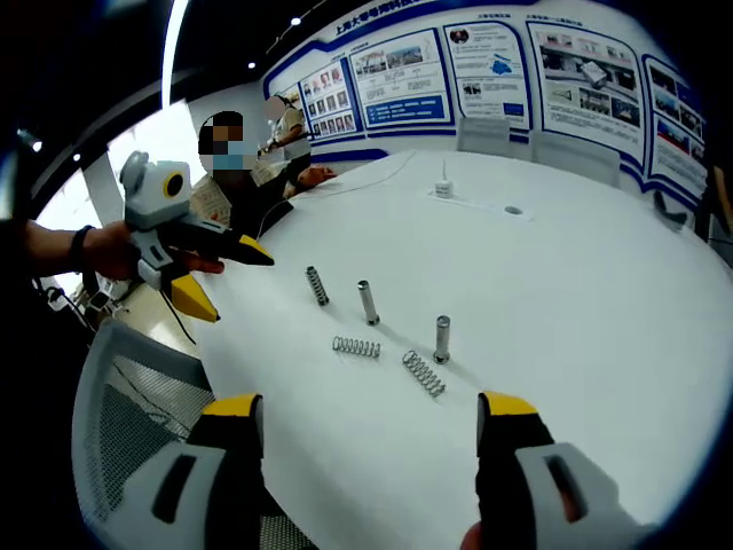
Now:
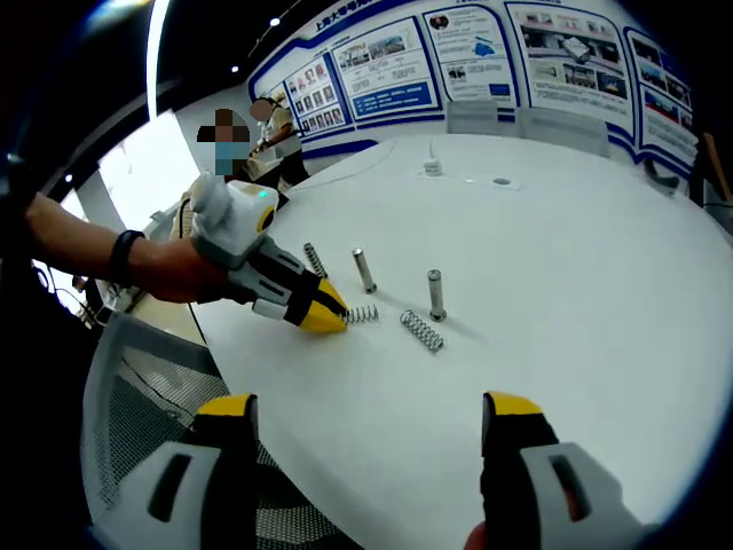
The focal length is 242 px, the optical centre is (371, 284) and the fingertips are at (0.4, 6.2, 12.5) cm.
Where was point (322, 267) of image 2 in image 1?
[324, 292]
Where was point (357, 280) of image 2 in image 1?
[360, 309]
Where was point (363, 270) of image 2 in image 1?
[367, 301]
